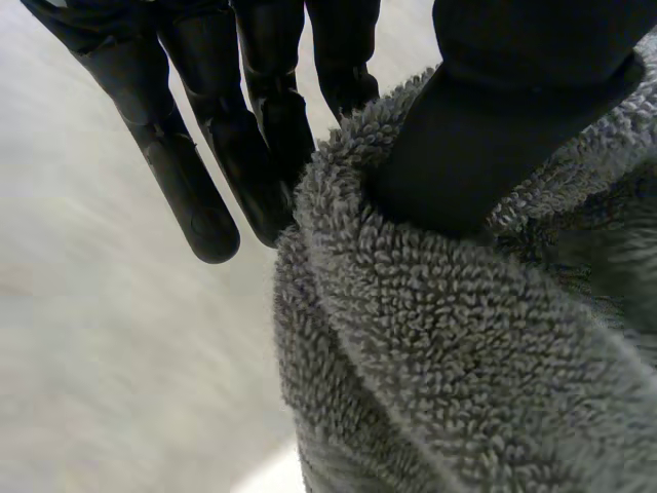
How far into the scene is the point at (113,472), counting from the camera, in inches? Depth: 20.2 inches.
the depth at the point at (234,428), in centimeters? Its depth is about 57.7 centimeters.
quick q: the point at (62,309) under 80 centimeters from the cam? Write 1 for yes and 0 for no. 1
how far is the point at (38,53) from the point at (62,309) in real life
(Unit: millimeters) It's about 342 millimeters.
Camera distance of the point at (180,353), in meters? About 0.560 meters.
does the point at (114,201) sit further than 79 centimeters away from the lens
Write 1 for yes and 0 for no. 0
